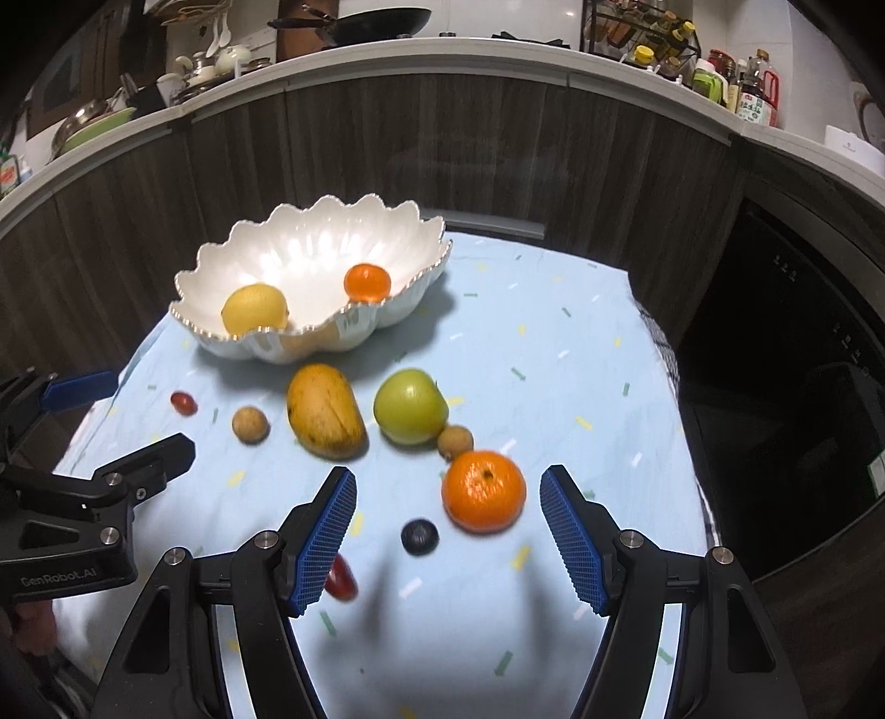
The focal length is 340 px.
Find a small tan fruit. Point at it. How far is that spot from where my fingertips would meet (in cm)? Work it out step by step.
Where the fingertips would meet: at (450, 475), depth ≈ 12.9 cm
Small tan fruit: at (456, 440), depth ≈ 21.0 cm
Ahead = object depth − fingertip depth = 21.0 − 12.9 = 8.1 cm
Right of the fingertips ≈ 0.5 cm
Down from the fingertips ≈ 0.0 cm
Total distance = √(ahead² + right² + down²) = √(8.1² + 0.5² + 0.0²) = 8.1 cm
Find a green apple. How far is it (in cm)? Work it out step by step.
Pixel: (410, 408)
Opposite edges: (390, 376), (428, 440)
Size in the image = √((428 − 390)² + (440 − 376)²) = 74 px
True size ≈ 4.6 cm
Depth = focal length × true size / size in the image = 340 × 4.6 / 74 = 21.1 cm
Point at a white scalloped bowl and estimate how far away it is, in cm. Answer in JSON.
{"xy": [302, 253], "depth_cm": 38.2}
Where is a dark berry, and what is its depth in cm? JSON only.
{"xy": [419, 535], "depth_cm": 17.2}
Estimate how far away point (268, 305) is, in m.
0.246
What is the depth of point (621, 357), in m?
0.286
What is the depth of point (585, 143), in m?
0.488
